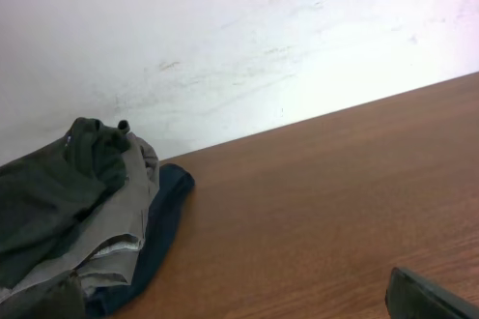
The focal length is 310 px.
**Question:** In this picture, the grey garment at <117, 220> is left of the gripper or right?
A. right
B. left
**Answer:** B.

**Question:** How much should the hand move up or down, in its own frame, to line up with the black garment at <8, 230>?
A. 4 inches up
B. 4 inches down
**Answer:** B.

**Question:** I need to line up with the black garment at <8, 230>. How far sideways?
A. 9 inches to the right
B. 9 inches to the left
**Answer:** B.

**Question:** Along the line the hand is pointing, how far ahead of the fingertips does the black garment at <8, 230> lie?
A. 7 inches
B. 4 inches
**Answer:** A.

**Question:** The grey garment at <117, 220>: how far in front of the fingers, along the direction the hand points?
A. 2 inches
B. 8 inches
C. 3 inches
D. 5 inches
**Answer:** B.

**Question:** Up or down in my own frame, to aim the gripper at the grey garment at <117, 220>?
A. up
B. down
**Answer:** B.

